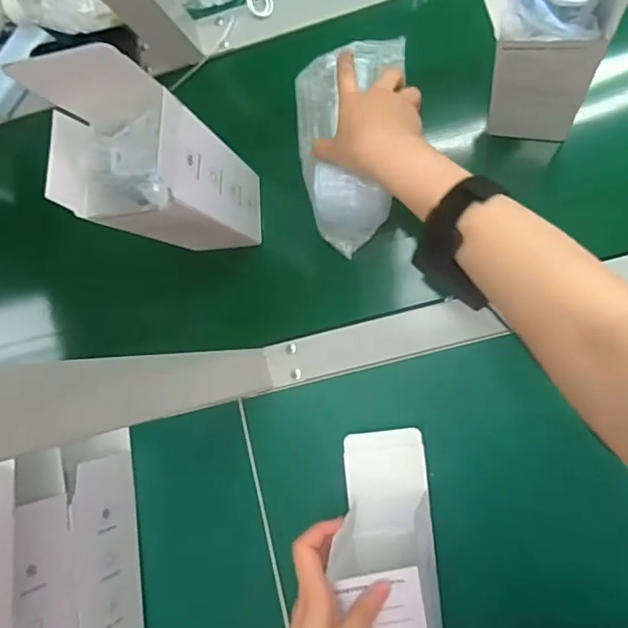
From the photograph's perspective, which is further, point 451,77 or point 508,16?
point 451,77

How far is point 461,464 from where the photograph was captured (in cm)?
51.2

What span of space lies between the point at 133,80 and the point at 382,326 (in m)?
0.30

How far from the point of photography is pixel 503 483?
49.0 centimetres

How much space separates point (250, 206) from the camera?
1.681 ft

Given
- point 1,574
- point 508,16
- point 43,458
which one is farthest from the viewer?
point 43,458

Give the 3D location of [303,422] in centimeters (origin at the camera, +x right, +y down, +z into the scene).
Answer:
(-0.7, 10.7, 53.6)

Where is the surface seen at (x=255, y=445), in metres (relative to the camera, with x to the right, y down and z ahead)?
(-0.053, 0.125, 0.526)

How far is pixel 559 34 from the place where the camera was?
1.050ft

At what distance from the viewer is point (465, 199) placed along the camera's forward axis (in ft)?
1.10

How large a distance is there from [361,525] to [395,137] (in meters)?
0.33

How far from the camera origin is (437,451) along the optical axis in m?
0.52

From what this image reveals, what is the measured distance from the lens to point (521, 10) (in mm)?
316

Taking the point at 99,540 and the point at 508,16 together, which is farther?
the point at 99,540

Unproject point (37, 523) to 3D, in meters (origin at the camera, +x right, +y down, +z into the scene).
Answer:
(-0.215, 0.165, 0.462)

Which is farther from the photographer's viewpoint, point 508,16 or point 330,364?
point 330,364

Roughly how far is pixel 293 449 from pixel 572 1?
44.1 cm

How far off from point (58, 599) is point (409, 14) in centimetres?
66.3

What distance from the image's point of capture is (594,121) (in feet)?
4.21

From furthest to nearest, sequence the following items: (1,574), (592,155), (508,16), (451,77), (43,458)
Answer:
(592,155) > (451,77) > (43,458) > (1,574) > (508,16)

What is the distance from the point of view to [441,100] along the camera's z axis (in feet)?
2.14

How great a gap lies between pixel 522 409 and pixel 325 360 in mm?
194

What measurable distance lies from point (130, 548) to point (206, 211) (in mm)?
331
